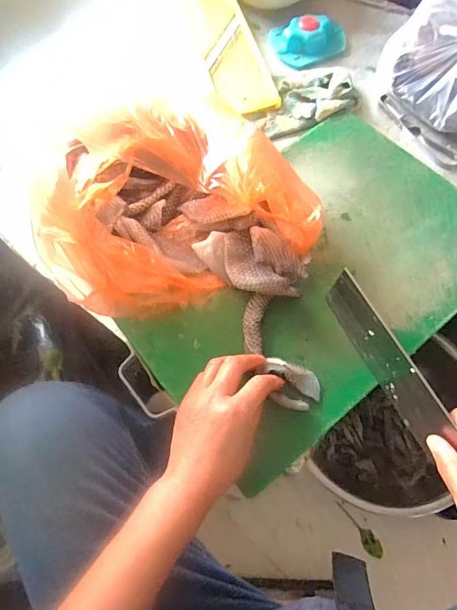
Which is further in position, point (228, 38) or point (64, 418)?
point (228, 38)

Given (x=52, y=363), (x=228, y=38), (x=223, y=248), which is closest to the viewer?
(x=223, y=248)

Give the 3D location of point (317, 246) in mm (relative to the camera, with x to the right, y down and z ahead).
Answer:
(115, -75, 538)

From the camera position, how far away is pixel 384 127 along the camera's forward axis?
0.629 metres

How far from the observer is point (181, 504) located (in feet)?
1.178

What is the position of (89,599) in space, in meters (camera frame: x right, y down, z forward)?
(-0.107, 0.227, 0.323)

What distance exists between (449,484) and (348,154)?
1.437 feet

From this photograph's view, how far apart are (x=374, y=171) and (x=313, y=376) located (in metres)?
0.309

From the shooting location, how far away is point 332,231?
547mm

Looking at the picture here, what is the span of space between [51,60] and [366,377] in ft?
2.523

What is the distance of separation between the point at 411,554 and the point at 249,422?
560mm

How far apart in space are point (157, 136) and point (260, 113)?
23.2 centimetres

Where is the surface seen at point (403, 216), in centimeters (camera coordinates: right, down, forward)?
(23.1, -11.7, 55.1)

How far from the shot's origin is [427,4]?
2.008 feet

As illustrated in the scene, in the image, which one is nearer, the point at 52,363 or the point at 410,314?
the point at 410,314

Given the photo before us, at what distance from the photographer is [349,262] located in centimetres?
53.0

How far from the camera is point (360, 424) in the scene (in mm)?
813

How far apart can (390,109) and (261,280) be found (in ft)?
1.260

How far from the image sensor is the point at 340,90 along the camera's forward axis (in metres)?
0.629

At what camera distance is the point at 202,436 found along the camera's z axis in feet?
1.245

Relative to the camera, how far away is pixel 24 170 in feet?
2.236

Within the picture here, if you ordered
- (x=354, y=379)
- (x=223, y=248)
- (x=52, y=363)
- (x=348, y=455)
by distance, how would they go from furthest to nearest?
(x=348, y=455) → (x=52, y=363) → (x=223, y=248) → (x=354, y=379)

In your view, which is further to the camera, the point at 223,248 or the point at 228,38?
the point at 228,38
